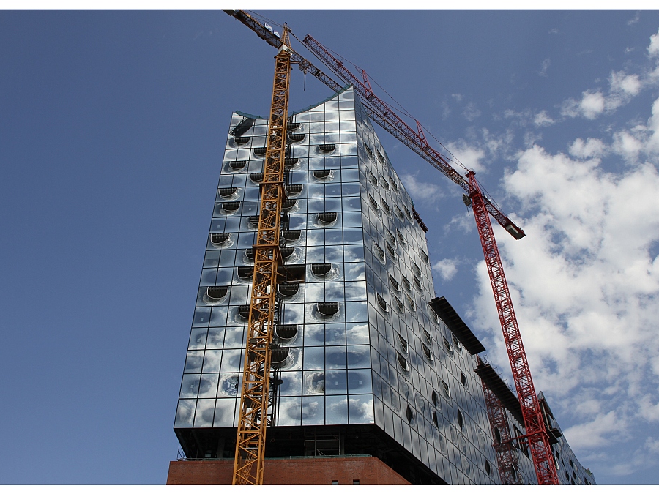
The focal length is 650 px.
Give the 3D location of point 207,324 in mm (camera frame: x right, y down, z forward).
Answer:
(-9055, 5762, 47990)

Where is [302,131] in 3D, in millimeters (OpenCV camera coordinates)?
(-2695, -11657, 65122)

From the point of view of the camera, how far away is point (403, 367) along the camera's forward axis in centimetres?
4901

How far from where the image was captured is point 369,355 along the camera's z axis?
147ft

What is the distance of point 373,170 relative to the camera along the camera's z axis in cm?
6444

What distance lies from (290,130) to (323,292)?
870 inches

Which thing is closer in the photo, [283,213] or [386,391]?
[386,391]

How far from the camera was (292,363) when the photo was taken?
45.0m

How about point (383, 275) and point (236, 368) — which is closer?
point (236, 368)

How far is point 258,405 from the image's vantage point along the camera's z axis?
133ft

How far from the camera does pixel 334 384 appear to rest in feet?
143

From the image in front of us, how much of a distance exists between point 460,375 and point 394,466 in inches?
756

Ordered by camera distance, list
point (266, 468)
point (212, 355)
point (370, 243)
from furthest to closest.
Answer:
point (370, 243), point (212, 355), point (266, 468)

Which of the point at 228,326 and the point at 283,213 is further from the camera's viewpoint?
the point at 283,213

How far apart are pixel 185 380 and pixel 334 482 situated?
1303 centimetres

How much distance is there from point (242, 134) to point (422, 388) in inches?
1239

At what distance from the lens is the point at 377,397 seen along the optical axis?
1688 inches

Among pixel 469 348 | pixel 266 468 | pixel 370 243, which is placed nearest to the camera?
pixel 266 468

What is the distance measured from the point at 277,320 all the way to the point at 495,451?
31.1 metres

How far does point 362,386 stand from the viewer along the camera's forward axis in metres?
43.1

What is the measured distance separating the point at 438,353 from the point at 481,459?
1017 cm

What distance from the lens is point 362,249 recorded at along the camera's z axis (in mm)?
52409

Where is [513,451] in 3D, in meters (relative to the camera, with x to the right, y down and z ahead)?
(19.40, 21.53, 68.15)
